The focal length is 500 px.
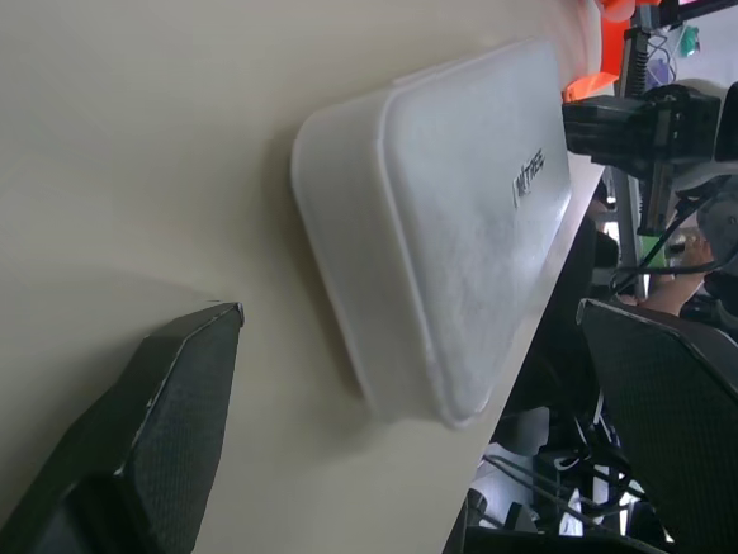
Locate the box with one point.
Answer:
[457,231]

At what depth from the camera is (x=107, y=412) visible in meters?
0.06

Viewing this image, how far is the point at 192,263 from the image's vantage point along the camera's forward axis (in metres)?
0.10

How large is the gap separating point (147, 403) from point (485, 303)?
0.289ft

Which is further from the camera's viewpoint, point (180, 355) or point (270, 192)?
point (270, 192)

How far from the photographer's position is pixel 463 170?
0.12 meters

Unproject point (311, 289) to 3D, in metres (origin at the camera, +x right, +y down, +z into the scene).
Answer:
(-0.014, 0.003, 0.121)

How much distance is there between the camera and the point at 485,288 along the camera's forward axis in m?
0.13

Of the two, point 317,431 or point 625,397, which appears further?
point 317,431

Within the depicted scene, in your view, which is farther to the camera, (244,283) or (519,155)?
(519,155)

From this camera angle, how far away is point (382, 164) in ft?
0.30

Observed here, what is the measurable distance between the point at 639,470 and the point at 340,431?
0.07 metres

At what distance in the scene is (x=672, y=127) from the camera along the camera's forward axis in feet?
1.00

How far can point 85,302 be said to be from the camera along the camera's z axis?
0.08 meters

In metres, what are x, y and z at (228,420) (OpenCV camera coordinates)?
(-0.029, 0.029, 0.101)

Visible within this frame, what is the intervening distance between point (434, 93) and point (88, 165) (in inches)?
2.65

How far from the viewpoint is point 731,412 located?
62 millimetres

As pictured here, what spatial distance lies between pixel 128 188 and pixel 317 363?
61mm
